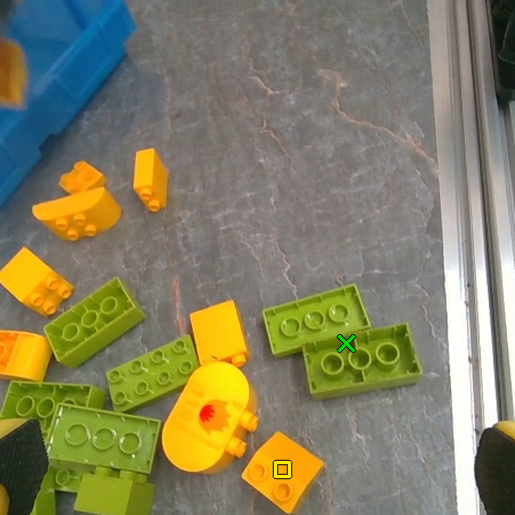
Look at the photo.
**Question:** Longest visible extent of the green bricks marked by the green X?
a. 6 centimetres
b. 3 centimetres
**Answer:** a. 6 centimetres

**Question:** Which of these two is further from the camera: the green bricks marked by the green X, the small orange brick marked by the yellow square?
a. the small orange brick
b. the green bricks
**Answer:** b. the green bricks

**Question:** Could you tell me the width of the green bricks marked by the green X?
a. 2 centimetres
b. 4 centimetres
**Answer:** b. 4 centimetres

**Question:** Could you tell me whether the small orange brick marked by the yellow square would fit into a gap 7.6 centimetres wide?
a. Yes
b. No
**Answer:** a. Yes

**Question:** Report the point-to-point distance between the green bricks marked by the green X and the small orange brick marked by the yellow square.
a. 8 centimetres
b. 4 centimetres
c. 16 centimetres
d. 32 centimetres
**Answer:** a. 8 centimetres

